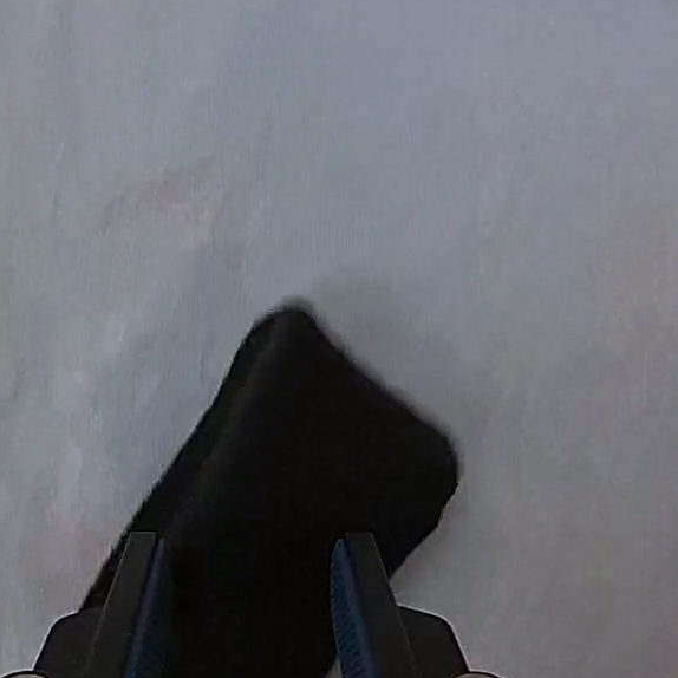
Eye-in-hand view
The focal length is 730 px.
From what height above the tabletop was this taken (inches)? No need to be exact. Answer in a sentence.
It's 6 in up.
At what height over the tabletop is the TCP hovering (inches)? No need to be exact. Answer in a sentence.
The drop is 1 in.
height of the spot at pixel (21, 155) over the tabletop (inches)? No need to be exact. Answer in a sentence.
It's 0 in up.
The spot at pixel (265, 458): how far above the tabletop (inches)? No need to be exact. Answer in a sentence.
It's 1 in up.
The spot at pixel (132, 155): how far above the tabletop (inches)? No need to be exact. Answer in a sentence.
It's 0 in up.
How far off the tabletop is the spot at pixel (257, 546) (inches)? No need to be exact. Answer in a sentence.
It's 1 in up.
